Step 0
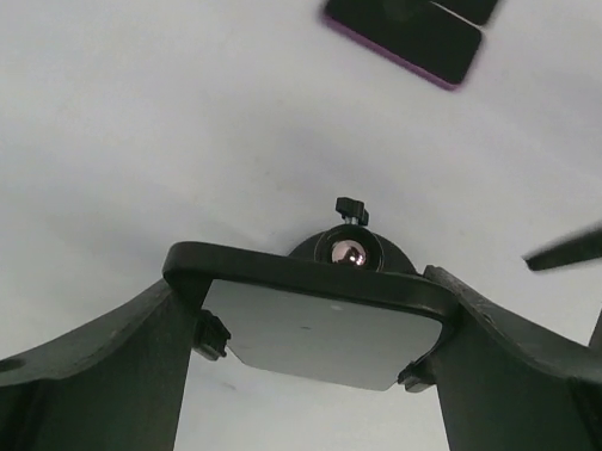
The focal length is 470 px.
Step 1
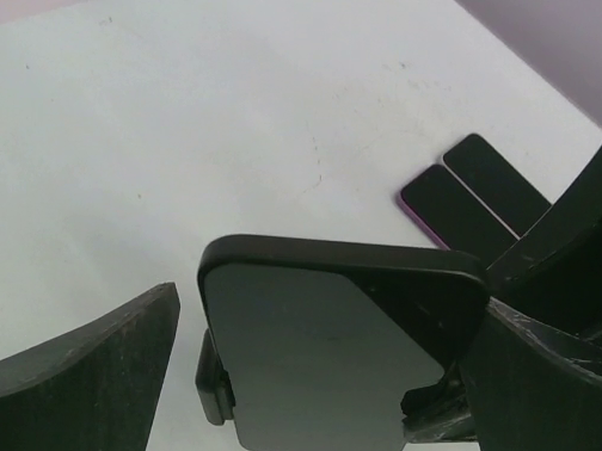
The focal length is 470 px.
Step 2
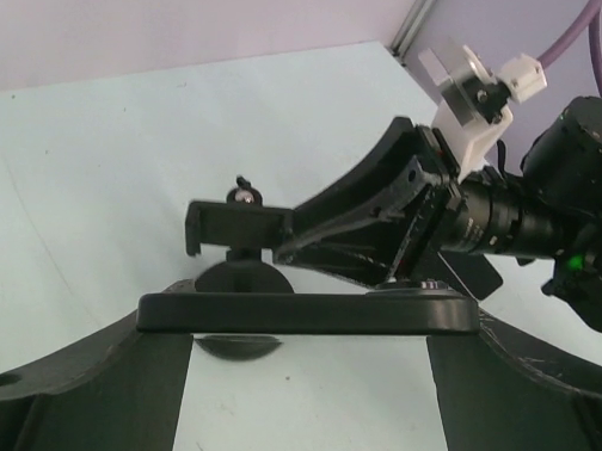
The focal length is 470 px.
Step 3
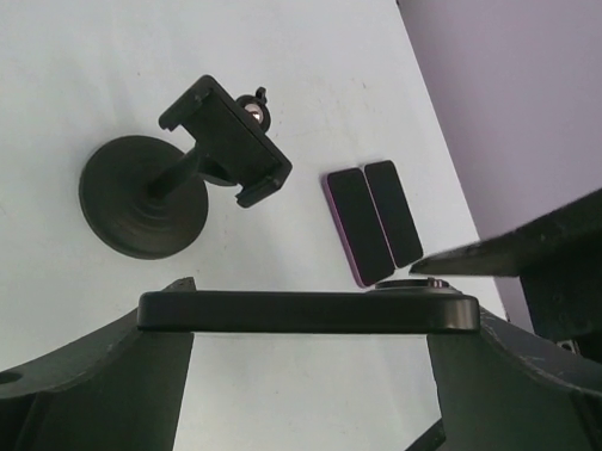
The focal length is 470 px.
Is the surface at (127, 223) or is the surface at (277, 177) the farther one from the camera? the surface at (127, 223)
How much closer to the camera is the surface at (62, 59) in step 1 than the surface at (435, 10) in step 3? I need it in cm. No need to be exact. 38 cm
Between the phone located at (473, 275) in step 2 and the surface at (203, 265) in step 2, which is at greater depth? the phone located at (473, 275) in step 2
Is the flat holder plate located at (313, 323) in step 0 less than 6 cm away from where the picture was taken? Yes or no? no
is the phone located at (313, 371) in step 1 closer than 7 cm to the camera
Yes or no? no
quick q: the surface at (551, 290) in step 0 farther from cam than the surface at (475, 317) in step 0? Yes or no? yes
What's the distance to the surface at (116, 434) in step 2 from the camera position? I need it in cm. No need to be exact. ~9 cm
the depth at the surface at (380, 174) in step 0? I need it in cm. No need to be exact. ~40 cm
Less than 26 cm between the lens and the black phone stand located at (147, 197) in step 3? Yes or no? no
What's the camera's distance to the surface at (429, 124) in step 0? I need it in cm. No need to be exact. ~42 cm
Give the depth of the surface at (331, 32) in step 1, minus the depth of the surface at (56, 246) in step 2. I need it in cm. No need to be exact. 8 cm
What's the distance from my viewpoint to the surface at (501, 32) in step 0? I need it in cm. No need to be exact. ~46 cm
